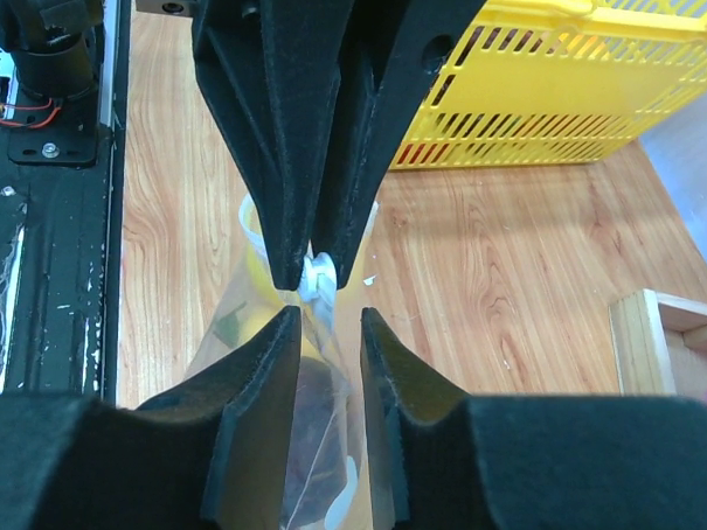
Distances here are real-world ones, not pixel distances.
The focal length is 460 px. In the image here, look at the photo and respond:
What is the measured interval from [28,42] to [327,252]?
36.5 cm

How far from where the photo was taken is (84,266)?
0.38m

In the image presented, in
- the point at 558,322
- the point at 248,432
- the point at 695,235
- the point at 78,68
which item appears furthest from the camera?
the point at 695,235

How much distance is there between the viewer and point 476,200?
0.54 m

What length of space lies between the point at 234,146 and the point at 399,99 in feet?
0.19

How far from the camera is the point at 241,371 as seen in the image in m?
0.09

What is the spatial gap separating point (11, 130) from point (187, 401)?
0.47m

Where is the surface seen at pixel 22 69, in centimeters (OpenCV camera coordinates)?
(-29.4, -17.4, 39.4)

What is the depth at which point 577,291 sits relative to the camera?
521 millimetres

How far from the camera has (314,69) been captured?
3.83 inches

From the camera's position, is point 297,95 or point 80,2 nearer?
point 297,95

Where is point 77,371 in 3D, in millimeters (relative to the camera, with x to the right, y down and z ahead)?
(-214, 83, 349)

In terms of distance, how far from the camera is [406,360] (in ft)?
0.32

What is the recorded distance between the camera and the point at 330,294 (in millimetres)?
139

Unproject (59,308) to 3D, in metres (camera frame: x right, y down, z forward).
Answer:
(-0.239, 0.036, 0.364)

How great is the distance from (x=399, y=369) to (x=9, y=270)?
15.58 inches

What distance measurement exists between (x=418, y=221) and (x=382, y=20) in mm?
410

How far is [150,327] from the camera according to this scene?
0.38m

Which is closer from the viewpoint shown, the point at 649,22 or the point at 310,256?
the point at 310,256

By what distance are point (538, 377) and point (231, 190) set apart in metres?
0.36

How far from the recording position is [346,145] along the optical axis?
118 mm

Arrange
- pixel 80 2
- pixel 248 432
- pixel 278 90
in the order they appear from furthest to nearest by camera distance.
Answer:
pixel 80 2 > pixel 278 90 > pixel 248 432
